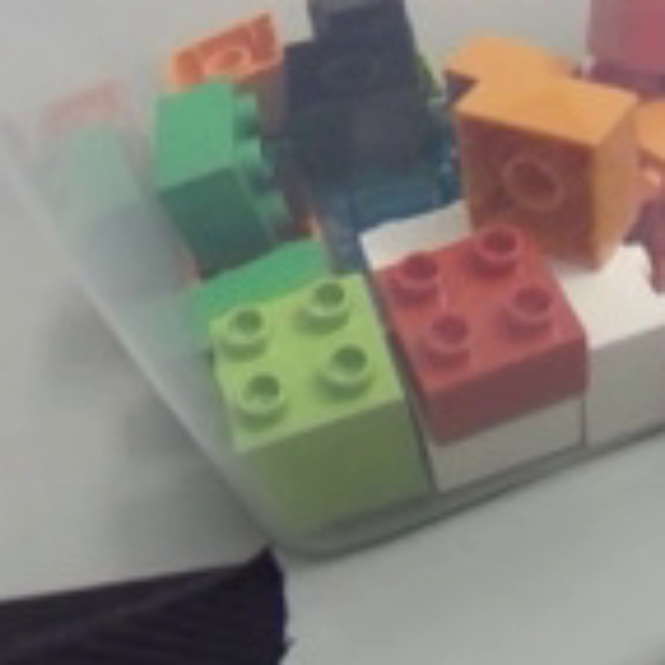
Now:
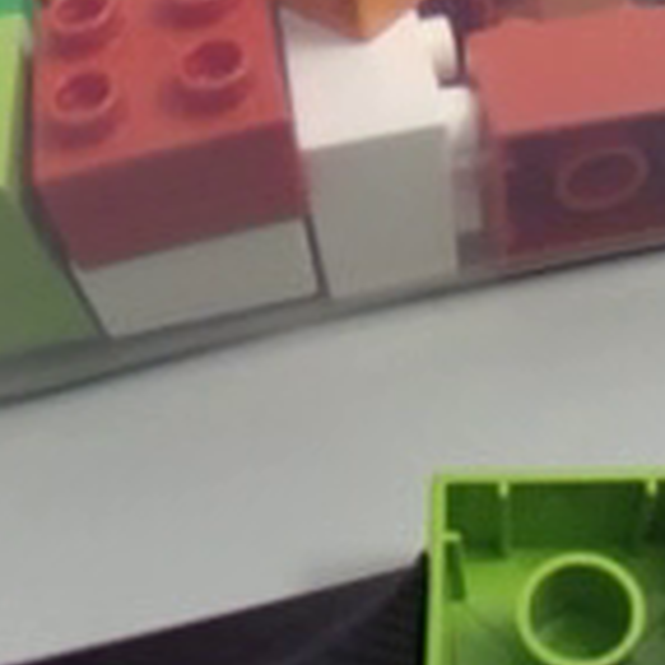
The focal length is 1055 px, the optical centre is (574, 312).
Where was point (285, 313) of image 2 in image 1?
[558, 460]
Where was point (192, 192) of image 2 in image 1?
[516, 387]
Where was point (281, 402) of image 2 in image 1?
[562, 520]
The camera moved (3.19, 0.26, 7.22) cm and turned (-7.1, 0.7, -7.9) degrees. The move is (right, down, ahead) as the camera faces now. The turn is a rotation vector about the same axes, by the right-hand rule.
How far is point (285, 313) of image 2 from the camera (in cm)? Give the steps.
Match in image 1: (558, 460)
Lens distortion: too large to triangulate
Estimated depth ≈ 14.5 cm
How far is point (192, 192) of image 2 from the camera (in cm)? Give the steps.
Match in image 1: (516, 387)
Lens distortion: too large to triangulate
Estimated depth ≈ 11.8 cm
